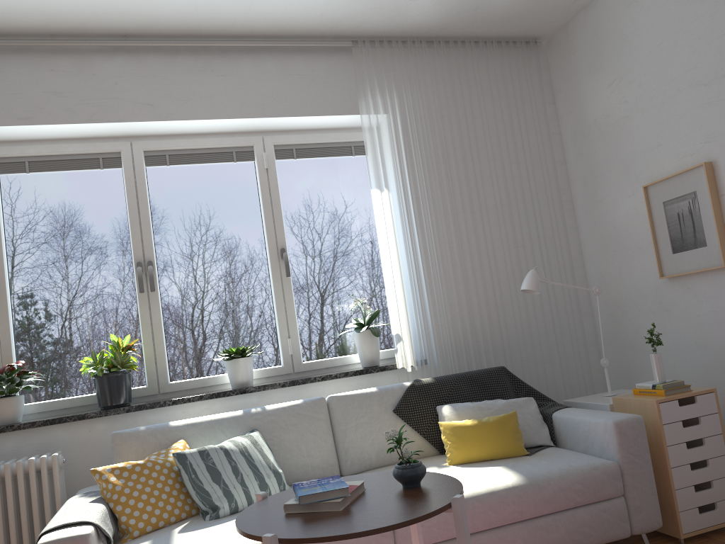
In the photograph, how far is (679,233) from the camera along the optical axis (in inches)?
129

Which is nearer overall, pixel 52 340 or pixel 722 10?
pixel 722 10

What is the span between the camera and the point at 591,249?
4.03 meters

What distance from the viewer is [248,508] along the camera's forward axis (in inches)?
69.6

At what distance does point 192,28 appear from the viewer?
3429 millimetres

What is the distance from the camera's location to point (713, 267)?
3099mm

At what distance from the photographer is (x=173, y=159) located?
3.69m

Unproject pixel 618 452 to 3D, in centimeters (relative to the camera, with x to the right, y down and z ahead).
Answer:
(111, 74, 272)

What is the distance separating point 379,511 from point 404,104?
279 centimetres

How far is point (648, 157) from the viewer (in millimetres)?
3486

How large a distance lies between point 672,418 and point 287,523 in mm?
2041

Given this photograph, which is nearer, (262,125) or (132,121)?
(132,121)

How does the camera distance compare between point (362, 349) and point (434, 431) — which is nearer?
point (434, 431)

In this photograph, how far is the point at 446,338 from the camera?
3.68 meters

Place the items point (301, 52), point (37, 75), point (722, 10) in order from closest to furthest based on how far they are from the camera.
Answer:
point (722, 10)
point (37, 75)
point (301, 52)

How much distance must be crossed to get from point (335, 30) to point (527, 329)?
2.12 m

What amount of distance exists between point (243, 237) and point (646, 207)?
90.9 inches

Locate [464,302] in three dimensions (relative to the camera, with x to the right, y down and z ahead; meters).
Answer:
(0.61, 0.12, 3.75)

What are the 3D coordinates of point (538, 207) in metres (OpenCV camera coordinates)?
(1.11, -0.48, 3.97)

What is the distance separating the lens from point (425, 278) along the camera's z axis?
12.2ft

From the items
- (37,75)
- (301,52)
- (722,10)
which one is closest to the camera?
(722,10)

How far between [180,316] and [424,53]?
2.17 meters

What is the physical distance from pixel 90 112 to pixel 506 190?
2.44 m
